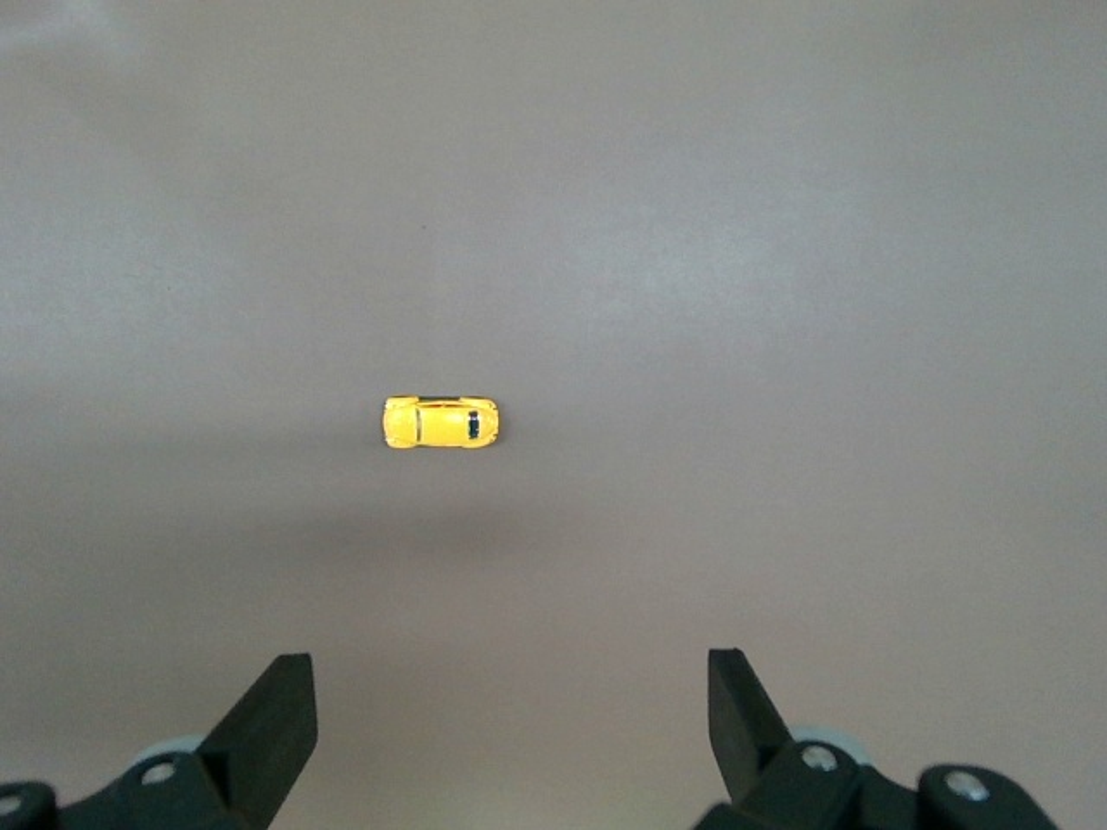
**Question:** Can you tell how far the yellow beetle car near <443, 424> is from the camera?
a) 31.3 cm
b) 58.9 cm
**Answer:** b

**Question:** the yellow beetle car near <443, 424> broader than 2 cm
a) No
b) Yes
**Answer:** b

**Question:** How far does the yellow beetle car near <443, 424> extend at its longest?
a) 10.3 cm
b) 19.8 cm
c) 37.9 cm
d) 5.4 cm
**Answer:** a

